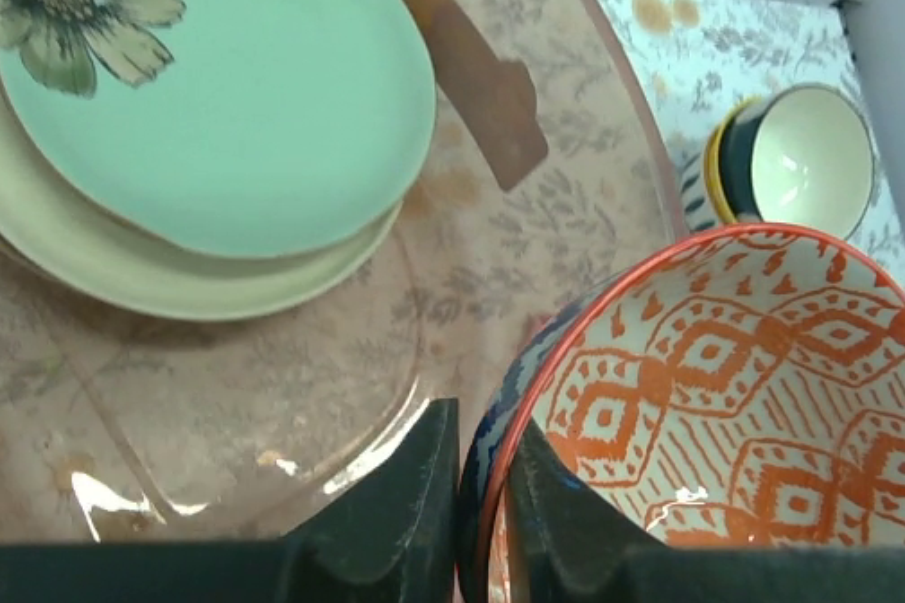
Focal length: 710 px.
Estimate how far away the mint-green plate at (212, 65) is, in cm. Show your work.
True size ≈ 19.2 cm
Opposite edges: (0, 78), (433, 78)
Apparent size = 433 - 0 = 433 px
Distance from the camera = focal length * true size / apparent size = 710 * 19.2 / 433 = 31.5 cm
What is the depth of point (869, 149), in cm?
49.1
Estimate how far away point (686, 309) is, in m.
0.161
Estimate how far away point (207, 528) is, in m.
0.354
